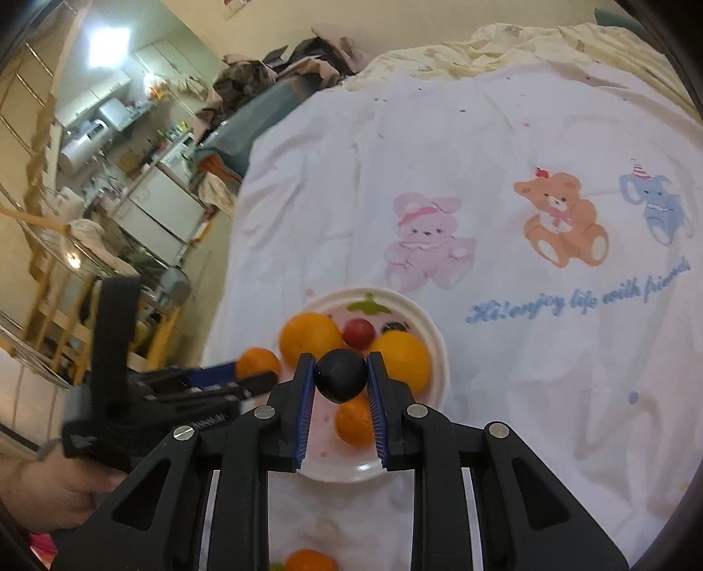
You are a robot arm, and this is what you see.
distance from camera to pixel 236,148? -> 46.3 cm
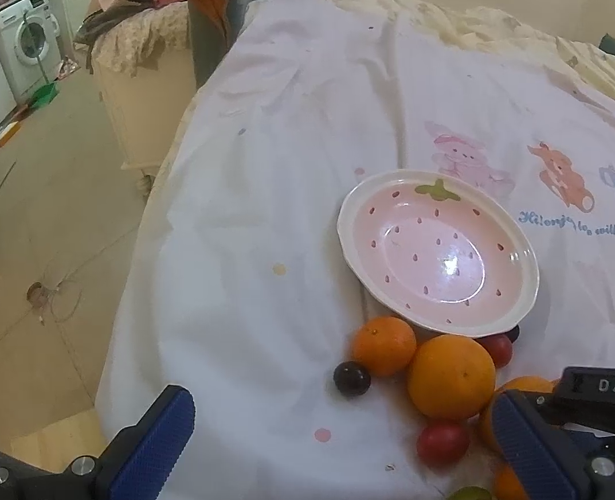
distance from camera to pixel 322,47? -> 59.8 cm
